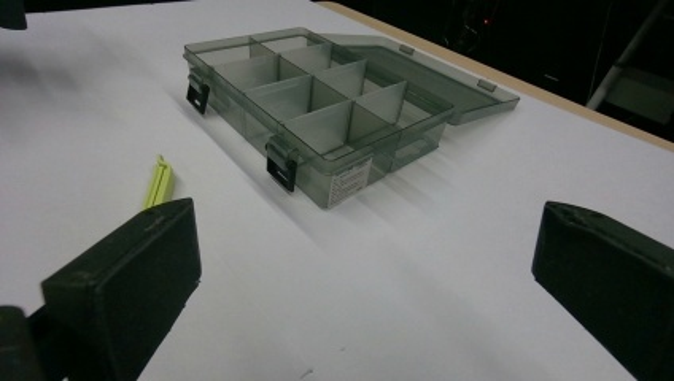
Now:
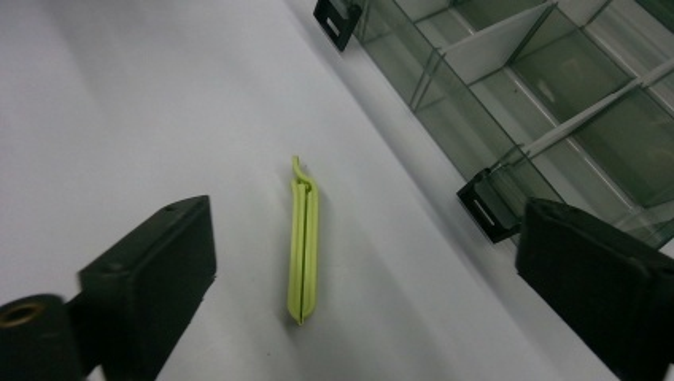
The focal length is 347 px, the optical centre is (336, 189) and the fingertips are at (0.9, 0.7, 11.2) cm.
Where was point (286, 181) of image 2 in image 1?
[154, 173]
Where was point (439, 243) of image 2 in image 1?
[255, 197]
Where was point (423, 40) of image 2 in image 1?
[234, 89]
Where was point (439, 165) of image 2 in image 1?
[258, 161]
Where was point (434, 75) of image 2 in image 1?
[245, 107]
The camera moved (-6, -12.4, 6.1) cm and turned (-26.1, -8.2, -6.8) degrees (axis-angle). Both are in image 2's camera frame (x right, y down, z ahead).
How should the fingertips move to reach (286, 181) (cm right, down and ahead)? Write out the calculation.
In image 1: (154, 173)
Lens distortion: small
With the camera's turn undone = (154, 173) rotated by (26.1, 8.2, 6.8) degrees = (206, -16)
Parallax in y = -16 - 181 = -197 px
Pixels from centre = -16 - 189 = -205 px
Depth = (focal length * move down - pixels from centre * move ahead) / parallax = (347 * (-12.4) - (-205) * 6.1) / (-197) = (-4302.8 - (-1250.5)) / (-197) = -3052.3 / (-197) = 15.5 cm
Right of the camera = (x - centre x) * depth / focal length = (286 - 336) * 15.5 / 347 = -2.2 cm
Down from the camera = (y - centre y) * depth / focal length = (181 - 189) * 15.5 / 347 = -0.4 cm
Offset = (right, down, depth) - fingertips = (-2.2, -0.4, 15.5) - (0.9, 0.7, 11.2) = (-3.1, -1.1, 4.3) cm
If I closed now, would that point be between the fingertips? no
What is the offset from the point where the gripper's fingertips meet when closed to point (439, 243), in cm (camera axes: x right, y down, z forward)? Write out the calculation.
In image 1: (255, 197)
Lens distortion: small
With the camera's turn undone = (255, 197) rotated by (26.1, 8.2, 6.8) degrees = (311, 23)
Parallax in y = 23 - 243 = -220 px
Pixels from centre = 23 - 189 = -166 px
Depth = (focal length * move down - pixels from centre * move ahead) / parallax = (347 * (-12.4) - (-166) * 6.1) / (-220) = (-4302.8 - (-1012.6)) / (-220) = -3290.2 / (-220) = 15.0 cm
Right of the camera = (x - centre x) * depth / focal length = (439 - 336) * 15.0 / 347 = 4.5 cm
Down from the camera = (y - centre y) * depth / focal length = (243 - 189) * 15.0 / 347 = 2.3 cm
Offset = (right, down, depth) - fingertips = (4.5, 2.3, 15.0) - (0.9, 0.7, 11.2) = (3.6, 1.6, 3.8) cm
If I closed now, would that point be between the fingertips? no
